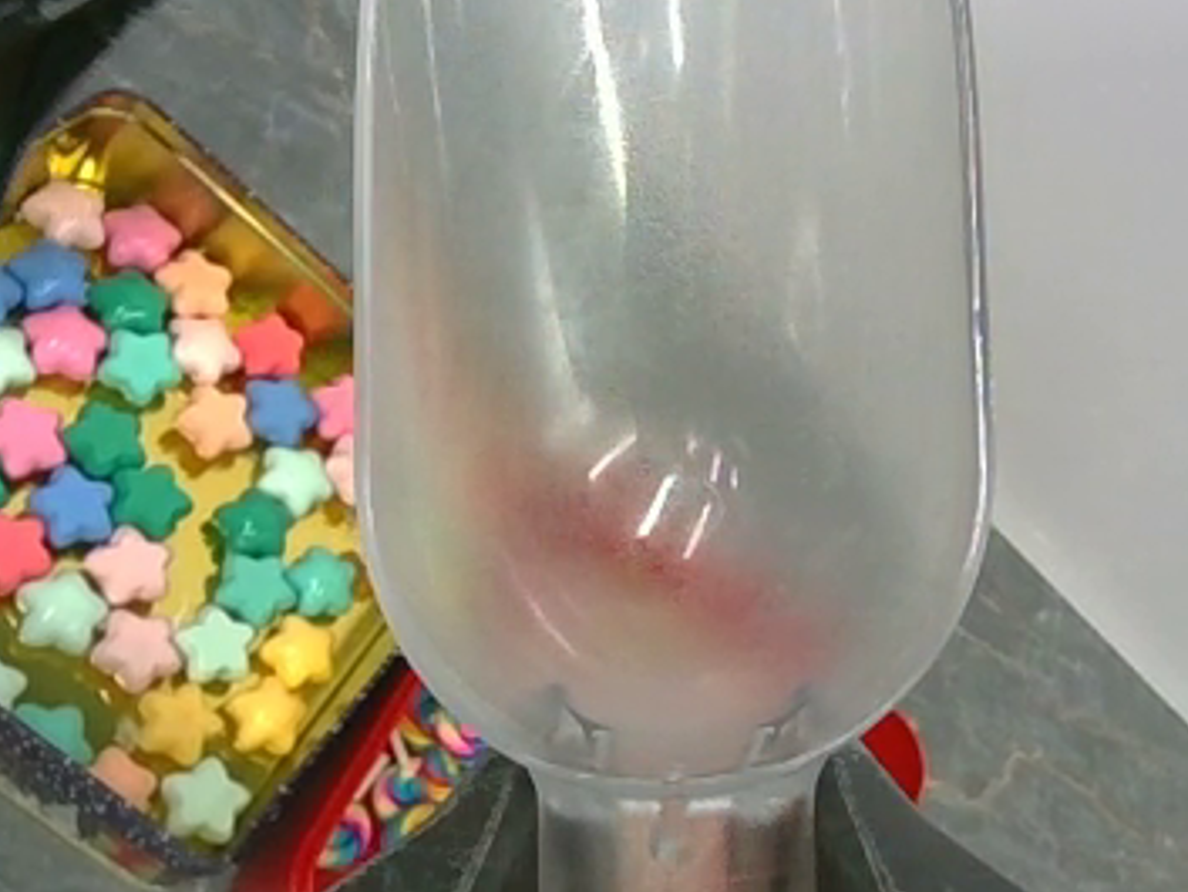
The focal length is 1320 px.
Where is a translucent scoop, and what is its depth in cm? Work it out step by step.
Pixel: (678, 378)
Opposite edges: (371, 560), (977, 560)
Apparent span = 977 - 371 = 606 px
Physical span ~ 5.9 cm
Distance = focal length * physical span / apparent span = 1320 * 5.9 / 606 = 12.9 cm
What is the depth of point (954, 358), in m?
0.13
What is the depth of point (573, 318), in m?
0.13
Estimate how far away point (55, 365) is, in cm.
38.4
